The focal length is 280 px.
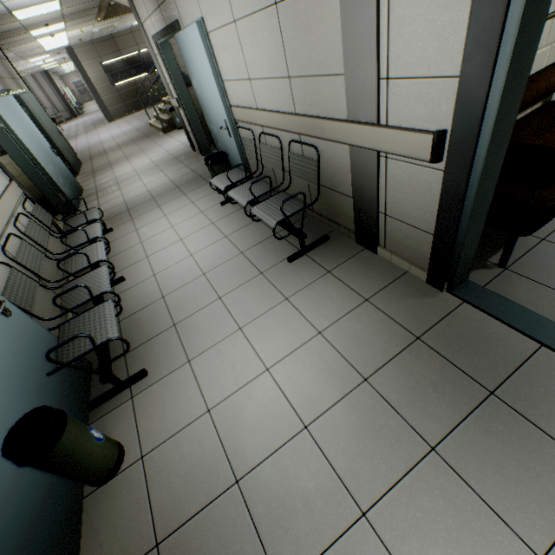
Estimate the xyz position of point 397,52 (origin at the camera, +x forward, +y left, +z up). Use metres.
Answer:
(1.58, -0.69, 1.29)

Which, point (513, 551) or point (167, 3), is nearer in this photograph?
point (513, 551)

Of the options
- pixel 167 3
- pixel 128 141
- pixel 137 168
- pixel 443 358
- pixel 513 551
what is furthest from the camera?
pixel 128 141

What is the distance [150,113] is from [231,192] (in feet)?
46.6

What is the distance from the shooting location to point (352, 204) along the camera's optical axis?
105 inches

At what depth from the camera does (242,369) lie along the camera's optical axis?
7.06ft

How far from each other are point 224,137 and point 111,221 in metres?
2.56

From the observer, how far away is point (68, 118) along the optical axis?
2267 centimetres

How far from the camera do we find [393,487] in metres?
1.44

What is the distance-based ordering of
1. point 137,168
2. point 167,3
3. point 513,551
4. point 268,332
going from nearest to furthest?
point 513,551
point 268,332
point 167,3
point 137,168

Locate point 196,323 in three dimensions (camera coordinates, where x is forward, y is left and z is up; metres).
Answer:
(2.63, 0.77, -0.44)

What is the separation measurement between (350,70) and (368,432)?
2327 mm

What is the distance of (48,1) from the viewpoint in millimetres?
5887

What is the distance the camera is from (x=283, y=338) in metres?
2.27

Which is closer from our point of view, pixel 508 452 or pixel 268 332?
pixel 508 452

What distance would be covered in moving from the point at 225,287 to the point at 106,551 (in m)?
2.01

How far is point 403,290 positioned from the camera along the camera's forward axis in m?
2.33

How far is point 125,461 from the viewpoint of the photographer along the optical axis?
6.11 ft

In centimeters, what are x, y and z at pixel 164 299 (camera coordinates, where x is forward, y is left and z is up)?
(301, 123, -24)

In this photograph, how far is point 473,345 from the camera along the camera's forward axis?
6.10 feet

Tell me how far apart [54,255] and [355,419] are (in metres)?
4.12

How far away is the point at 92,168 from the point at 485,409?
407 inches

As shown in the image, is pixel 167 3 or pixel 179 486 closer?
pixel 179 486
